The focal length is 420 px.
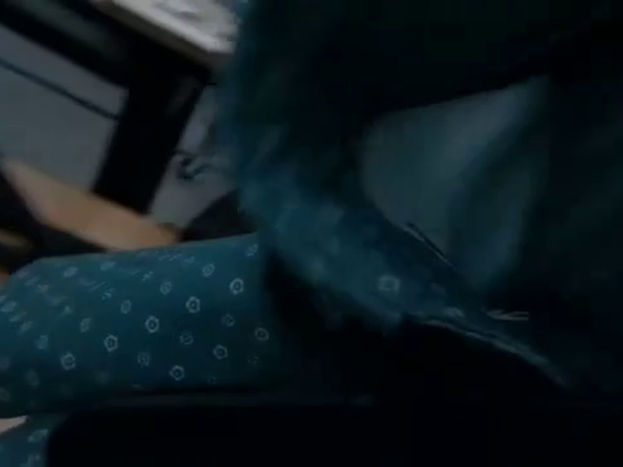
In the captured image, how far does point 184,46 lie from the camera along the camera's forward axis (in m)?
0.660

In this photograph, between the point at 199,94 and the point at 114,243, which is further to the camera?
the point at 199,94

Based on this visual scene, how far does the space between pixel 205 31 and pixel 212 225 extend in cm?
41.7

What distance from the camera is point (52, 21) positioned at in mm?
705

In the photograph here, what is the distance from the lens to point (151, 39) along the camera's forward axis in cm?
67.9

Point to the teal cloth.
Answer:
(314, 280)

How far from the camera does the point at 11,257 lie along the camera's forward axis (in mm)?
475

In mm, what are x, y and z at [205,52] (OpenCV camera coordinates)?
(-164, -283, 669)

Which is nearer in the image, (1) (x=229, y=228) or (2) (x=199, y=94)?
(1) (x=229, y=228)

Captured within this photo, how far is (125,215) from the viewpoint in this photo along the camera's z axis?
620 millimetres

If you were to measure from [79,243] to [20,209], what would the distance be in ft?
0.264

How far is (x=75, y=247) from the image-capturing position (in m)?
0.488

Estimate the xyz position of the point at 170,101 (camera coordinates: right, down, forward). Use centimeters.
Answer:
(-23.9, -22.5, 73.6)

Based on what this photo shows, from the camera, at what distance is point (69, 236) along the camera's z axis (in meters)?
0.489

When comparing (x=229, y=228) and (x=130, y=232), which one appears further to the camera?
(x=130, y=232)

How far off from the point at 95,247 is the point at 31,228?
87 millimetres

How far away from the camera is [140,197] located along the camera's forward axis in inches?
30.62

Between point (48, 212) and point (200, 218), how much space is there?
239mm
